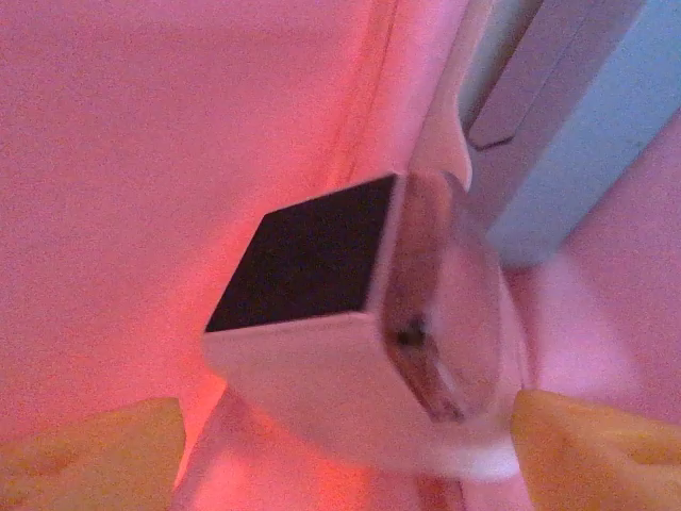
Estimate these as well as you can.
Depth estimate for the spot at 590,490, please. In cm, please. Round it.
7 cm

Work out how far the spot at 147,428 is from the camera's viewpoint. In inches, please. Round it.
3 in

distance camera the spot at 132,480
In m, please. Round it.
0.07 m

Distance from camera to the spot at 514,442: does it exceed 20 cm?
no

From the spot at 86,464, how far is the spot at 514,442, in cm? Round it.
8 cm

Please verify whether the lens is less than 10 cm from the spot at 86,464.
yes

